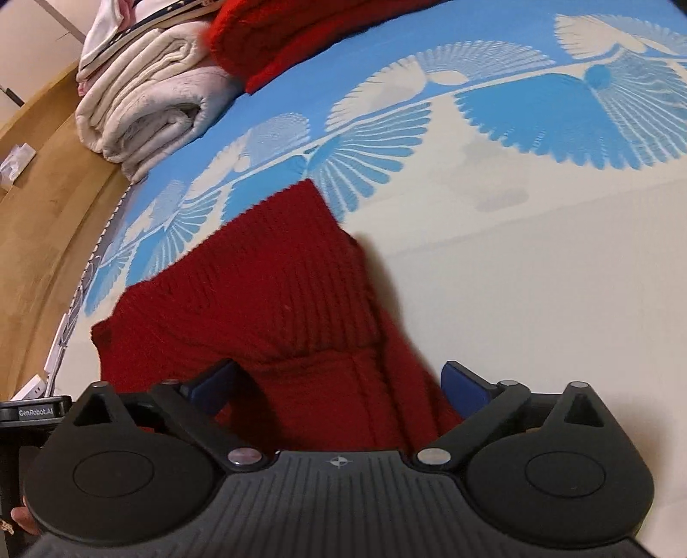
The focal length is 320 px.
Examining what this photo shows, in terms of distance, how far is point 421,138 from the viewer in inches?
10.04

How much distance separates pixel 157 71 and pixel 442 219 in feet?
2.914

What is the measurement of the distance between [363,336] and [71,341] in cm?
88.9

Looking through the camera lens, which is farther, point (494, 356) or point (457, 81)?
point (457, 81)

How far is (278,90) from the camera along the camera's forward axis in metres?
0.566

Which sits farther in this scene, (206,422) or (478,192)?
(478,192)

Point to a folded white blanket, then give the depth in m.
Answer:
[150,102], 0.629 m

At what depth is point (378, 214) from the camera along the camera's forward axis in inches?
9.12

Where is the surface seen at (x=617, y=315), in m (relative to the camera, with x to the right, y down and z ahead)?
(0.133, 0.013, 0.112)

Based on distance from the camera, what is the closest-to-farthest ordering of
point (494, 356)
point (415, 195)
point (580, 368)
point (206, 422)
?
point (206, 422)
point (580, 368)
point (494, 356)
point (415, 195)

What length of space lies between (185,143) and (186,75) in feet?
0.667

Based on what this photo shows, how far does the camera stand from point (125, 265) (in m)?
0.553

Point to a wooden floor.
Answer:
(38, 206)

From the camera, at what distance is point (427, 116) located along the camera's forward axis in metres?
0.268

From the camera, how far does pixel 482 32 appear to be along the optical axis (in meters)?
0.309

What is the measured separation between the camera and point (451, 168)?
218 millimetres

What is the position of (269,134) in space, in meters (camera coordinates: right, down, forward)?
(-0.112, -0.238, 0.445)

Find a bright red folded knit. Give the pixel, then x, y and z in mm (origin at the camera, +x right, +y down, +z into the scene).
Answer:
[300,38], at (-95, -566, 557)

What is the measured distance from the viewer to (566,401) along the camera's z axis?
6.9 cm

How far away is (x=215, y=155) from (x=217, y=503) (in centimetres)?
62.1
